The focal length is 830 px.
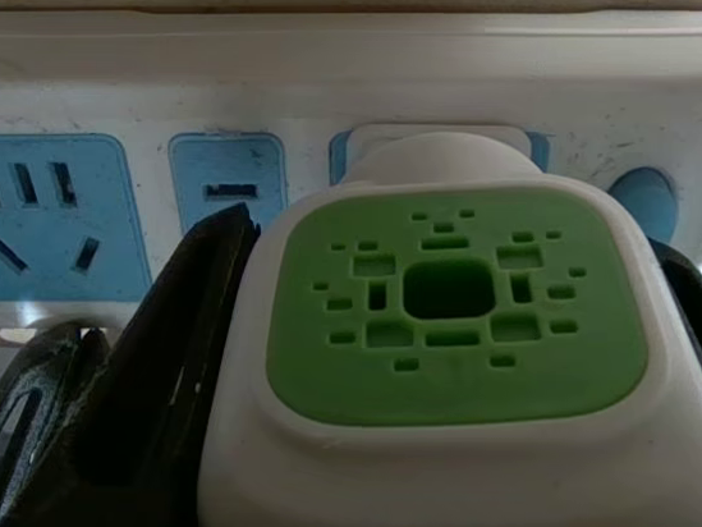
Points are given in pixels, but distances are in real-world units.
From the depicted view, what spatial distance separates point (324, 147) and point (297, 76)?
12 mm

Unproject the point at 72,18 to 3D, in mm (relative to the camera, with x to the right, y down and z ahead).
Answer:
(-46, -40, 137)

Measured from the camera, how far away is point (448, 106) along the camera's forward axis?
0.13 metres

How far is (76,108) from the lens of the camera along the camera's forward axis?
128 millimetres

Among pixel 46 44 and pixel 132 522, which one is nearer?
pixel 132 522

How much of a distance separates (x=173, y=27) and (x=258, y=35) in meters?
0.01

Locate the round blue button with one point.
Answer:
(642, 205)

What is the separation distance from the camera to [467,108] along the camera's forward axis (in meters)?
0.13

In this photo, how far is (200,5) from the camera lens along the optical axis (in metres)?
0.14

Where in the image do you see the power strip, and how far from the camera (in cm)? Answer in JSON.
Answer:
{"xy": [298, 85], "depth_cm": 12.5}

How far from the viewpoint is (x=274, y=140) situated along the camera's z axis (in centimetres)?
12.9

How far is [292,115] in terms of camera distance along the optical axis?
0.13 meters

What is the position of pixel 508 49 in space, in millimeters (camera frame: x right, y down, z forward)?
(24, -33, 128)

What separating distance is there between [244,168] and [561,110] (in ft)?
0.17

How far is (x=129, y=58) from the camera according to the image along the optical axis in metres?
0.13

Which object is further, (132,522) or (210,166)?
(210,166)

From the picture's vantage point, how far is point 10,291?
0.489 ft

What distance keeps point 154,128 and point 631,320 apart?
8.1 centimetres

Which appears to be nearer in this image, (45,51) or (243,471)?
(243,471)
